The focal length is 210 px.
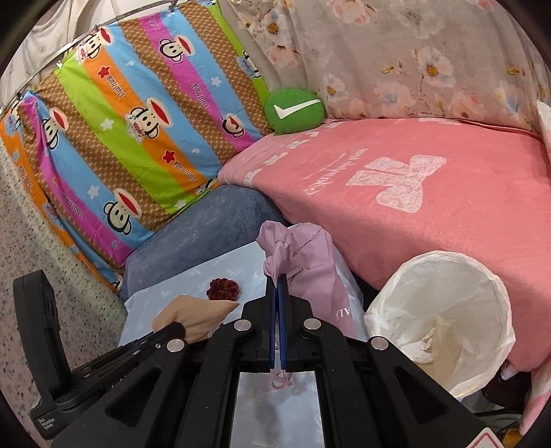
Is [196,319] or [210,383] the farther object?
[196,319]

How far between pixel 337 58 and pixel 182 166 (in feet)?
3.062

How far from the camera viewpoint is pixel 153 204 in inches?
36.35

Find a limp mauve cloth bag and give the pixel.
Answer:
(302, 262)

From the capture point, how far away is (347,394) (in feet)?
0.149

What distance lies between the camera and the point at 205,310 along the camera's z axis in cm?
18.2

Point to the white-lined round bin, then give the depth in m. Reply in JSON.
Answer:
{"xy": [444, 310], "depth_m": 0.333}

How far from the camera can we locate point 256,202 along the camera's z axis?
0.846 metres

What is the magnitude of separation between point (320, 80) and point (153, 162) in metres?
0.956

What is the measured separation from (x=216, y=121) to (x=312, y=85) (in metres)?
0.592

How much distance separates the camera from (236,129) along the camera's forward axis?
1.040m

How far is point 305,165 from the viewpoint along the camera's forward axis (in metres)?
0.720

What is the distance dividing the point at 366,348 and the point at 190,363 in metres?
0.066

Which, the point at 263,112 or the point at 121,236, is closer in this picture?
the point at 121,236

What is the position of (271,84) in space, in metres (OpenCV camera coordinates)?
(-0.034, -0.911, 1.097)

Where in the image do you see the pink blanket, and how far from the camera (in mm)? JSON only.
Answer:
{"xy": [430, 193], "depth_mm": 372}

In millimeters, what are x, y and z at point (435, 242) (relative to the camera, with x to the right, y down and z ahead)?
(280, 19, 303)

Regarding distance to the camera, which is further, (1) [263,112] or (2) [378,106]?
(1) [263,112]

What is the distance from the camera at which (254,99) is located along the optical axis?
1.079 m

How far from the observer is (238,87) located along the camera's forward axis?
3.243 feet
